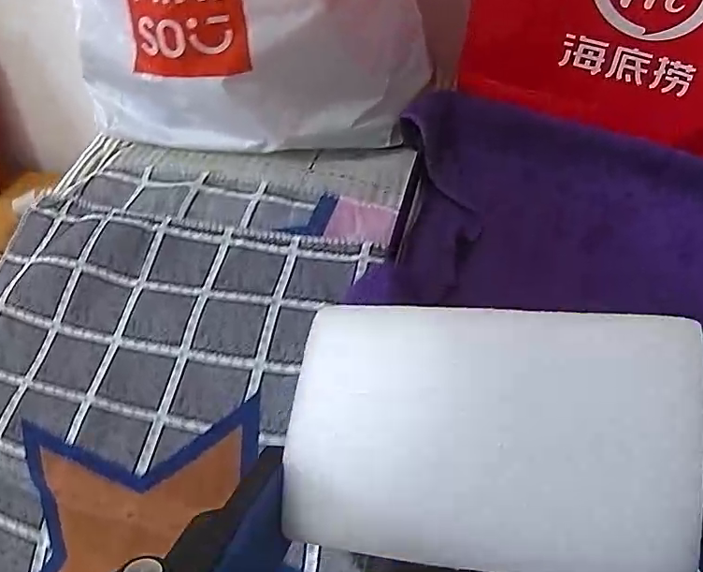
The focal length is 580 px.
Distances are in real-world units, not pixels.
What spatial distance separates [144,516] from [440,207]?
246 mm

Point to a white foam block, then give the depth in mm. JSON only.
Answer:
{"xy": [494, 433], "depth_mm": 94}

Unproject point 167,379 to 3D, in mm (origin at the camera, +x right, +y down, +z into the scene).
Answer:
(-97, 47, 287)

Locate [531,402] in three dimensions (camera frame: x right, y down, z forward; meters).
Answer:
(0.030, 0.020, 0.093)

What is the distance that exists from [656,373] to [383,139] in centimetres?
32.9

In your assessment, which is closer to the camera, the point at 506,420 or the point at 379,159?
the point at 506,420

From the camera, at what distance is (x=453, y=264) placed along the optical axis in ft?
1.070

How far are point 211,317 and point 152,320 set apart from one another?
0.035 metres

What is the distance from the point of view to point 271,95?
0.338 metres

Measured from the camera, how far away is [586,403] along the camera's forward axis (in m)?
0.089

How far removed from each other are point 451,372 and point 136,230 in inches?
11.56

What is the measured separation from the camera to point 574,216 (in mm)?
364

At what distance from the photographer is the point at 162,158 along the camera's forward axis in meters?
0.390

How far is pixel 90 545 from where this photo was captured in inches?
8.97

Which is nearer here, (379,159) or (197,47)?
(197,47)

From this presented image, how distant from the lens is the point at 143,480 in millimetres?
249

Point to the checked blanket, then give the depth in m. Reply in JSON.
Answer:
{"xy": [142, 307], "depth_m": 0.316}

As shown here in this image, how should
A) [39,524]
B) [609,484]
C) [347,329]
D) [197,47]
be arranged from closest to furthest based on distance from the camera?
[609,484] < [347,329] < [39,524] < [197,47]

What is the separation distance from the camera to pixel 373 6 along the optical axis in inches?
12.49
